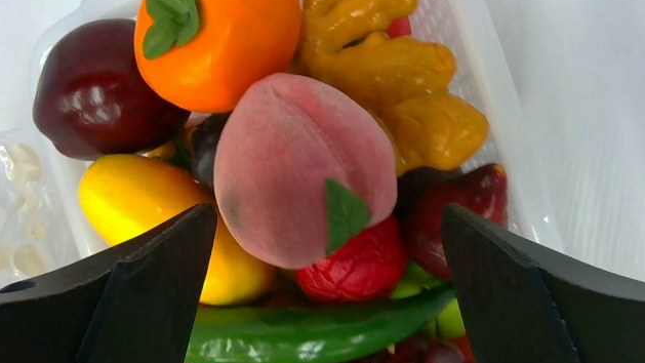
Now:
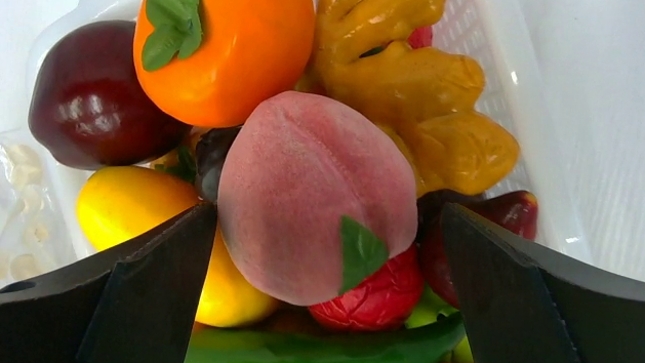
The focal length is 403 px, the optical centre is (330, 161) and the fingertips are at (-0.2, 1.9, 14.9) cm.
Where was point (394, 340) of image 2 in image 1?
[380, 309]
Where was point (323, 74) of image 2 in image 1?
[309, 64]
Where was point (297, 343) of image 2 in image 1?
[290, 314]
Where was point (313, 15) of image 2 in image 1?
[299, 11]
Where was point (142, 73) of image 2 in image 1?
[142, 62]
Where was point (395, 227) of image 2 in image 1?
[375, 190]
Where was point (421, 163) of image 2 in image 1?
[401, 142]
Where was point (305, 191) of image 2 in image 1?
[293, 156]
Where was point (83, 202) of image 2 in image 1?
[85, 187]
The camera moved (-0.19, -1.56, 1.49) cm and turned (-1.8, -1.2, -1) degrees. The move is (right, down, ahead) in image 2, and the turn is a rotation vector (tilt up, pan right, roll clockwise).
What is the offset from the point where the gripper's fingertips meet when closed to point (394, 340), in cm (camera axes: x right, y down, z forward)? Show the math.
In image 1: (380, 309)
Lens distortion: small
Corrected for the turn = (380, 309) rotated by (1.8, 1.2, 1) degrees = (386, 296)
Shift in y = 296 - 340 = -44 px
Pixels from centre = 296 - 161 = 135 px
Depth = (focal length * move down - pixels from centre * move ahead) / shift = (403 * (-1.56) - 135 * 1.49) / (-44) = (-628.68 - 201.15) / (-44) = -829.83 / (-44) = 18.9 cm
Right of the camera = (x - centre x) * depth / focal length = (394 - 330) * 18.9 / 403 = 3.0 cm
Down from the camera = (y - centre y) * depth / focal length = (340 - 161) * 18.9 / 403 = 8.4 cm
From the fingertips = (right, down, depth) - fingertips = (3.0, 8.4, 18.9) - (-0.2, 1.9, 14.9) = (3.2, 6.5, 4.0) cm
Between the fingers? no
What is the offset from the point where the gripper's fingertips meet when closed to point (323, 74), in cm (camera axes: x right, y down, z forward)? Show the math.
In image 1: (309, 64)
Lens distortion: small
Corrected for the turn = (309, 64) rotated by (1.8, 1.2, 1) degrees = (319, 50)
Shift in y = 50 - 74 = -24 px
Pixels from centre = 50 - 161 = -111 px
Depth = (focal length * move down - pixels from centre * move ahead) / shift = (403 * (-1.56) - (-111) * 1.49) / (-24) = (-628.68 - (-165.39)) / (-24) = -463.29 / (-24) = 19.3 cm
Right of the camera = (x - centre x) * depth / focal length = (323 - 330) * 19.3 / 403 = -0.3 cm
Down from the camera = (y - centre y) * depth / focal length = (74 - 161) * 19.3 / 403 = -4.2 cm
From the fingertips = (right, down, depth) - fingertips = (-0.3, -4.2, 19.3) - (-0.2, 1.9, 14.9) = (-0.1, -6.1, 4.4) cm
Between the fingers? no
